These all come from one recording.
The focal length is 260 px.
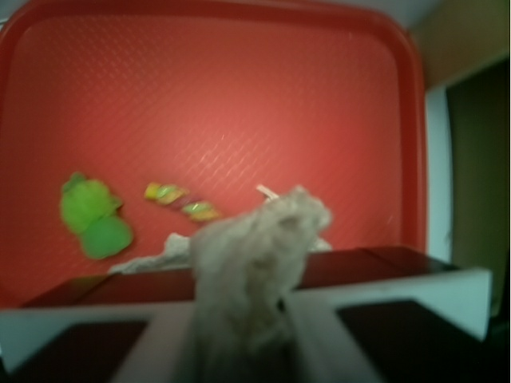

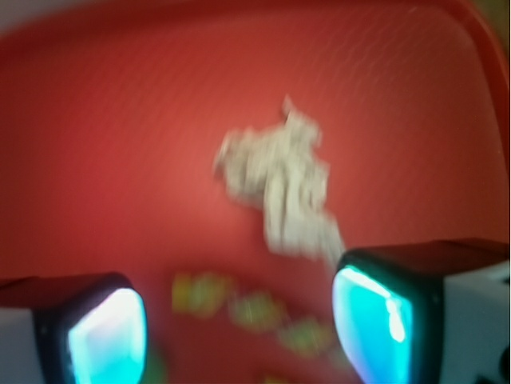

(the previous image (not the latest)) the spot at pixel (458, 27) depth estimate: 19.4 cm.
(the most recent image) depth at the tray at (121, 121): 16.6 cm.
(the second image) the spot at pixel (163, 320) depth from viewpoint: 16.0 cm.
